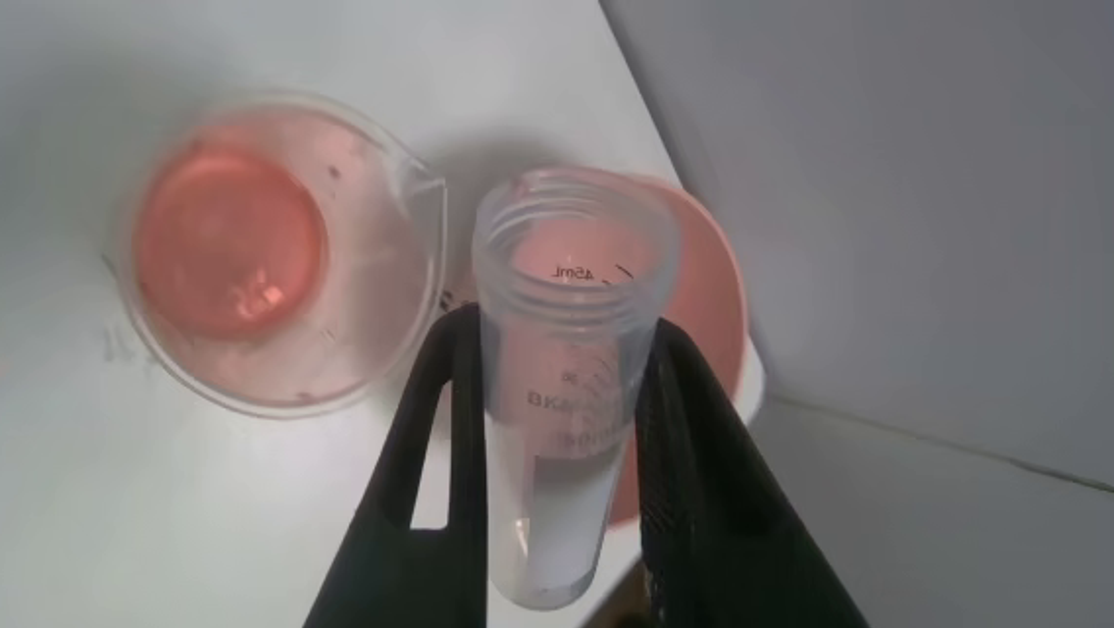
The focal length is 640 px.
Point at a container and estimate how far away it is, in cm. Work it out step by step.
Pixel: (263, 248)
Endpoints: (206, 397), (363, 117)
Size in the image = √((363 − 206)² + (397 − 117)²) = 321 px
Physical size ≈ 12.9 cm
Depth = focal length × physical size / size in the image = 640 × 12.9 / 321 = 25.7 cm
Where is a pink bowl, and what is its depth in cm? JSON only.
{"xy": [714, 295], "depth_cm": 30.0}
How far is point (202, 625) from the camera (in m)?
0.263
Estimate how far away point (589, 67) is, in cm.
31.5
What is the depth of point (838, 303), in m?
0.343
